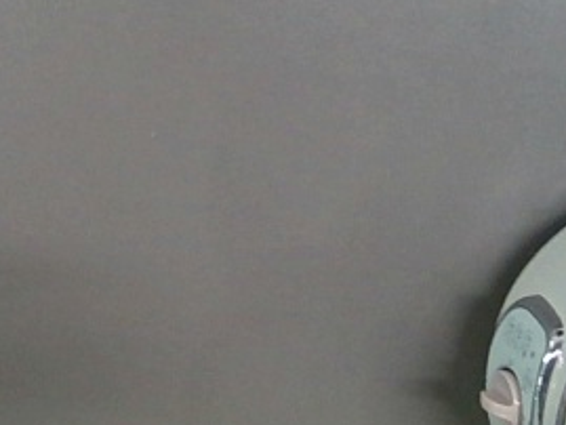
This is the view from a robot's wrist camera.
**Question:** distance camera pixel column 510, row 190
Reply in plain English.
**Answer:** Pixel column 510, row 190 appears at a camera distance of 581 millimetres.

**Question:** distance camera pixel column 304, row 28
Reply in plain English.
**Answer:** Pixel column 304, row 28 appears at a camera distance of 548 millimetres.

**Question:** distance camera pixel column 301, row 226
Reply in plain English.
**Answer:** Pixel column 301, row 226 appears at a camera distance of 576 millimetres.

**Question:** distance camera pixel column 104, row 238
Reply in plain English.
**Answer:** Pixel column 104, row 238 appears at a camera distance of 569 millimetres.

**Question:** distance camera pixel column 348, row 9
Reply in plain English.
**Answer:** Pixel column 348, row 9 appears at a camera distance of 548 millimetres.

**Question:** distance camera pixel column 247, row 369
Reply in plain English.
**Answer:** Pixel column 247, row 369 appears at a camera distance of 597 millimetres.

